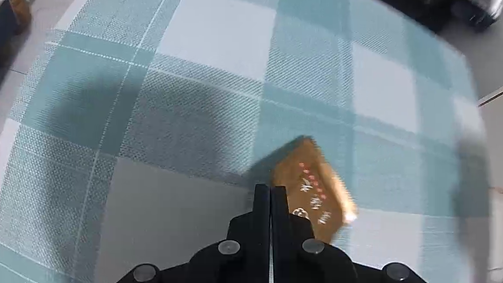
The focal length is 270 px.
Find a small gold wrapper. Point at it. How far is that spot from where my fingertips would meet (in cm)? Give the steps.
Where the fingertips would meet: at (267, 198), depth ~ 13.1 cm
Small gold wrapper: at (314, 195), depth ~ 13.5 cm
Forward = object depth - fingertip depth = 13.5 - 13.1 = 0.4 cm
Right of the fingertips ~ 2.5 cm
Down from the fingertips ~ 0.0 cm
Straight-line distance = sqrt(forward**2 + right**2 + down**2) = sqrt(0.4**2 + 2.5**2 + 0.0**2) = 2.5 cm
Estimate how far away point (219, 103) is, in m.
0.16
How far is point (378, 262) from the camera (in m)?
0.15
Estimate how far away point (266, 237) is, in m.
0.08
